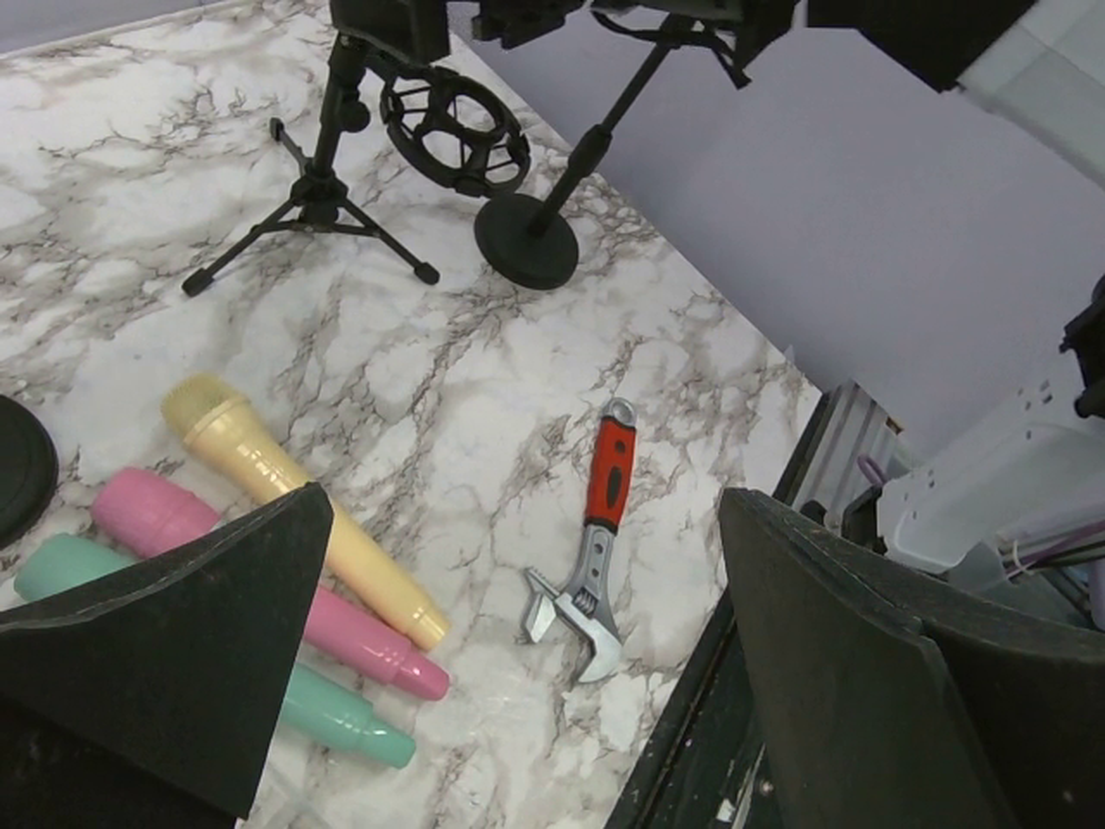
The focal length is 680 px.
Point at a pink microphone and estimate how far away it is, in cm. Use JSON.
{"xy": [144, 510], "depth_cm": 37.9}
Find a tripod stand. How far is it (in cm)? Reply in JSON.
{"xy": [320, 194], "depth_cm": 50.6}
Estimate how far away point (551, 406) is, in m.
0.602
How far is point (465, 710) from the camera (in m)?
0.454
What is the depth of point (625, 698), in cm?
51.3
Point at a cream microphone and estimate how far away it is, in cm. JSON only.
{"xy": [209, 413], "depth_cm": 41.4}
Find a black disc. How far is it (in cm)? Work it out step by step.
Position in the image: (539, 263)
Edges: (481, 208), (570, 274)
Apparent size = sqrt((570 - 481)^2 + (274 - 208)^2) = 111 px
True size: about 10.7 cm
Depth = focal length * true size / apparent size = 680 * 10.7 / 111 = 65.5 cm
